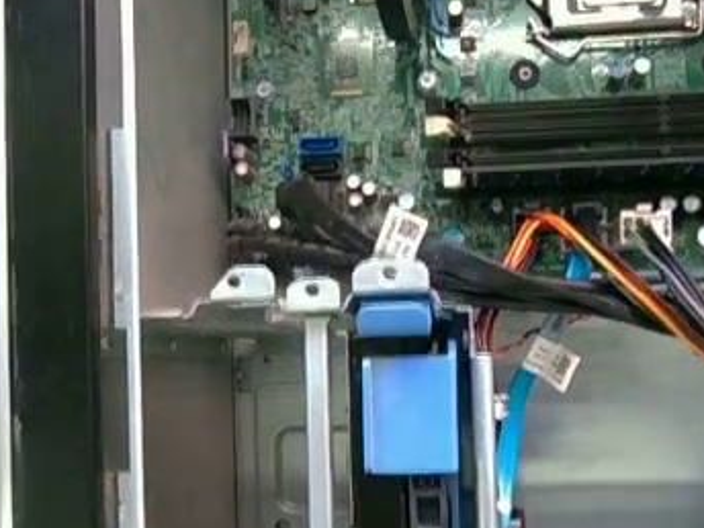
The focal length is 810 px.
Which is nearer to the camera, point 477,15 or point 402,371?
point 402,371

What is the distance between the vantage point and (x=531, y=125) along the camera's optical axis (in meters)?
0.320

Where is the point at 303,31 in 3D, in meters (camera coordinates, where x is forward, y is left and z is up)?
(0.342, 0.019, 0.094)

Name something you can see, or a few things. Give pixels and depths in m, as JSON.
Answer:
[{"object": "disk", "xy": [410, 402], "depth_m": 0.179}]

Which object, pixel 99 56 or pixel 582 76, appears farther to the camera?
pixel 582 76

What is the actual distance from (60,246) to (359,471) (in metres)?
0.082

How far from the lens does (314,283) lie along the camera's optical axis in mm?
185

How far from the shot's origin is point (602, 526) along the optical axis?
318mm

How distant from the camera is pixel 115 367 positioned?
0.178 metres

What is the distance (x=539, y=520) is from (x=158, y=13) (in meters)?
0.239

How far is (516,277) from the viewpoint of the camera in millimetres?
252

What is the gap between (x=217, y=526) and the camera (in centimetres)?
29.8

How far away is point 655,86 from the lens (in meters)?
0.320

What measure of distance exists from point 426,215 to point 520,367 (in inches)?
3.08

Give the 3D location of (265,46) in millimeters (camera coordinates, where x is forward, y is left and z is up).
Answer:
(344, 35, 88)

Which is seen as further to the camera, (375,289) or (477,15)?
(477,15)

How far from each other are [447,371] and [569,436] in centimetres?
16.7

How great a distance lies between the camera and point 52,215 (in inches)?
7.01
